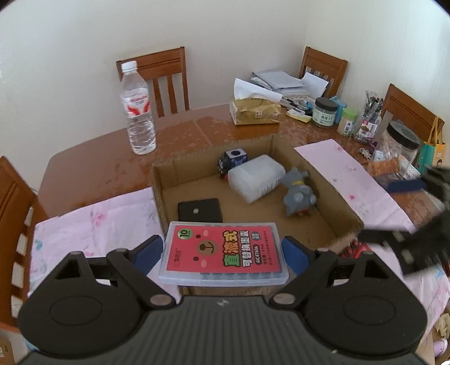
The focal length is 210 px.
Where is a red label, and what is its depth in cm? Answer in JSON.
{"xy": [199, 248], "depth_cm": 13.4}
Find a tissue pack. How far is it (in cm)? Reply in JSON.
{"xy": [250, 110], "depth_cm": 52.2}
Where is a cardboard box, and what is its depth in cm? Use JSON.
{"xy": [191, 176], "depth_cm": 37.9}
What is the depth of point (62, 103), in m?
0.853
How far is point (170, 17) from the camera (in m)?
0.822
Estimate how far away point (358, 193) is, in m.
0.374
